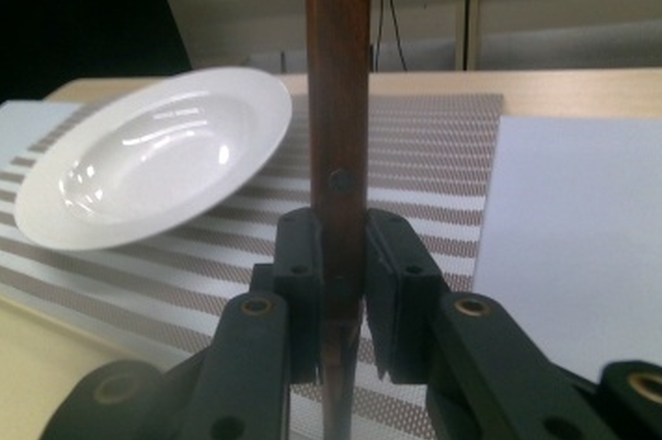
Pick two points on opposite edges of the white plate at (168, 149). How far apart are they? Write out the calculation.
Actual size ≈ 20.0 cm
Edges: (19, 227), (287, 93)
Apparent size = √((287 - 19)² + (227 - 93)²) = 300 px
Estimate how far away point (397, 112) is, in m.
0.31
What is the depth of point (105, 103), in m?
0.47
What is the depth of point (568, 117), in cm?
25.6
